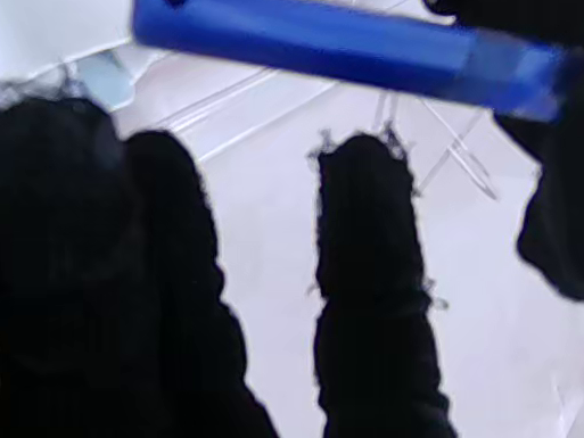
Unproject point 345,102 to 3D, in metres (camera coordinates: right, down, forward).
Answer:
(0.064, -0.144, 0.760)

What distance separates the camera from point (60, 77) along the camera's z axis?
8.81 inches

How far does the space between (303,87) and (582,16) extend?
61.3 centimetres

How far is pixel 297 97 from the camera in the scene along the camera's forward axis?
717mm

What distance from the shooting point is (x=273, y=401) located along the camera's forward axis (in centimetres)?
60.6

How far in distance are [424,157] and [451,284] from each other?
0.163 metres

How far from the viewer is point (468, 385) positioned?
0.718 metres

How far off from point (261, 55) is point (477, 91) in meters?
0.043

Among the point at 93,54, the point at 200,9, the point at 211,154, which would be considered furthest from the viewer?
the point at 211,154

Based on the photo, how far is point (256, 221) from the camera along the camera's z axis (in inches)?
25.39

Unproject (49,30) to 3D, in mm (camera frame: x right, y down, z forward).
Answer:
(-92, -71, 223)

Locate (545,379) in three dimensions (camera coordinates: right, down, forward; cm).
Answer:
(29.4, 18.4, 77.3)

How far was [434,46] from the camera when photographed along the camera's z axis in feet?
0.377

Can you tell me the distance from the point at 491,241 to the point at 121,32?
658 millimetres

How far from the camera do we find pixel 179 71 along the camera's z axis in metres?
0.613

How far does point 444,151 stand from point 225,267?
0.362 meters

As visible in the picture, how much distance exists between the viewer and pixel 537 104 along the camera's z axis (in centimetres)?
12.4

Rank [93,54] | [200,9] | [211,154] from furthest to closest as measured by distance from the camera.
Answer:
[211,154] > [93,54] > [200,9]

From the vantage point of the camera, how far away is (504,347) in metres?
0.760

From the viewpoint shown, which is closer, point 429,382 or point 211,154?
point 429,382

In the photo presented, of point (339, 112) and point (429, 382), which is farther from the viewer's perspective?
point (339, 112)

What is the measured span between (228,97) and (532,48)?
21.23 inches
